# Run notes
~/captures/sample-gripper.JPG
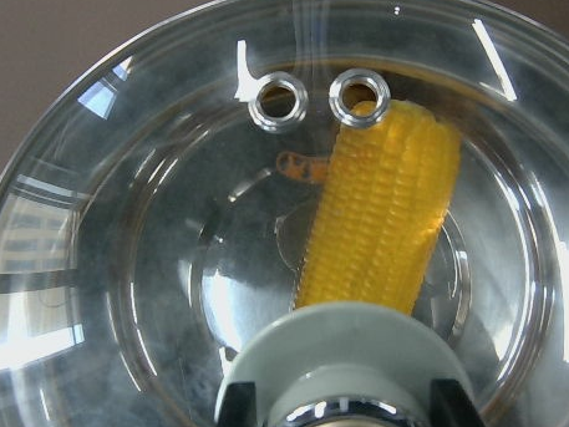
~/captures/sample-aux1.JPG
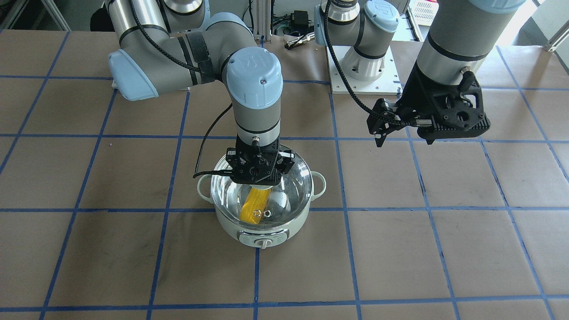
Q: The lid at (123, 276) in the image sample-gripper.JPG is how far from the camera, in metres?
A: 0.257 m
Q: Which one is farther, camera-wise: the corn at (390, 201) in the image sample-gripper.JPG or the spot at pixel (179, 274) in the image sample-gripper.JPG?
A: the spot at pixel (179, 274) in the image sample-gripper.JPG
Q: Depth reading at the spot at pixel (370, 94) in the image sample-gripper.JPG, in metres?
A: 0.208 m
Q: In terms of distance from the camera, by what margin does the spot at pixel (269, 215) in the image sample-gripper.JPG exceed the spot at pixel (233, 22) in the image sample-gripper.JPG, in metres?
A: 0.101 m
